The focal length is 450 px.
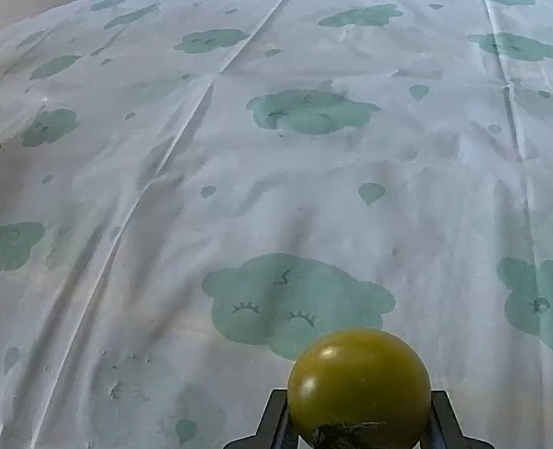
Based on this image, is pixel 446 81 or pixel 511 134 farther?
pixel 446 81

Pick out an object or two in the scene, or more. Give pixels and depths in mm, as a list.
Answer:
- cloud-print cloth [434, 160]: 201 mm
- green tomato [359, 407]: 94 mm

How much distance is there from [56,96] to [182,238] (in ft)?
0.807

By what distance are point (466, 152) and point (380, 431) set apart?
6.02 inches

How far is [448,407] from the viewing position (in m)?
0.096

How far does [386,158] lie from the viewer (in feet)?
0.679

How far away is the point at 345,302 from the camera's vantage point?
0.159 meters

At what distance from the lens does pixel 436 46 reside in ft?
0.915

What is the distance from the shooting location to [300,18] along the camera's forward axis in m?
0.344

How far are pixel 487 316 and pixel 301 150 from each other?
0.122 meters

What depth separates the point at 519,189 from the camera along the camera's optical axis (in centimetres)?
18.0

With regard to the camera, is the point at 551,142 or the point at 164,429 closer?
the point at 164,429

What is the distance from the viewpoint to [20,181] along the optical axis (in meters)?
0.270

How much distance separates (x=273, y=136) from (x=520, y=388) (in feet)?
0.558

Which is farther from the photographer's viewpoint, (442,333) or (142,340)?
(142,340)

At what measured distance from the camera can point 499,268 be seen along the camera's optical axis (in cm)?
15.5

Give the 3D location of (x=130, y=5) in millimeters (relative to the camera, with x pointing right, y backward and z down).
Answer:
(-189, -490, -274)

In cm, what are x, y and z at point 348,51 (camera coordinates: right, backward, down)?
(4.5, -28.9, -12.0)
